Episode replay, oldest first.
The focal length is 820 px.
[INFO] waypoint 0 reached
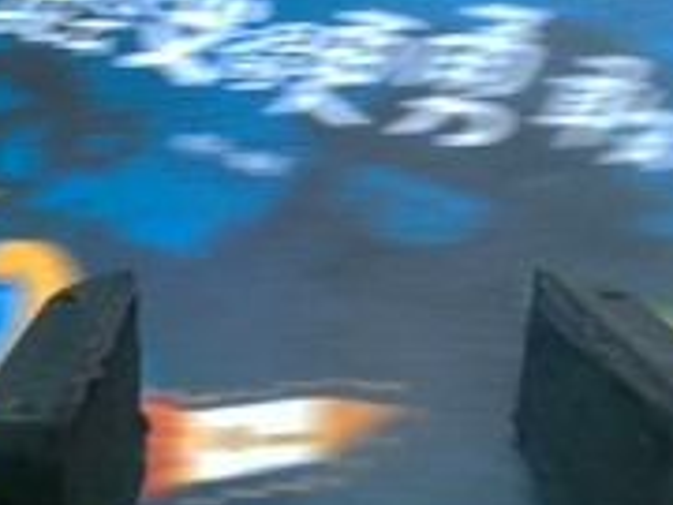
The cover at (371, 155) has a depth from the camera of 14.3 cm.
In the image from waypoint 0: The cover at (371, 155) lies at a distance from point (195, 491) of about 6.4 cm.
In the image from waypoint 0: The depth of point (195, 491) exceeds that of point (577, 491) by 3.0 cm.
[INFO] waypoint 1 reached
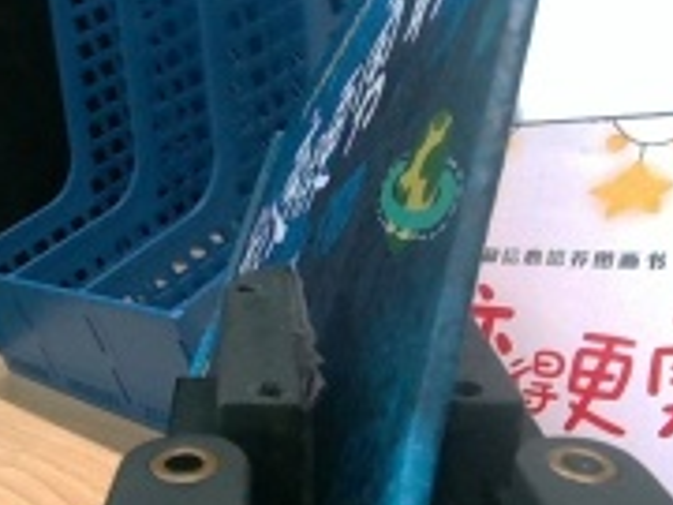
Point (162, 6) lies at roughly 54.4 cm from the camera.
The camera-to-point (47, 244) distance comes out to 58.2 cm.
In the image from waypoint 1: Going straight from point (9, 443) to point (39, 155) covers 97.4 cm.
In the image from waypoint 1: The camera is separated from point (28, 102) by 133.3 cm.
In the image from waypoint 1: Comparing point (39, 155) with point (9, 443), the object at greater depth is point (39, 155).
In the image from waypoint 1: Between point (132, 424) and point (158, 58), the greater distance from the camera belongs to point (158, 58).
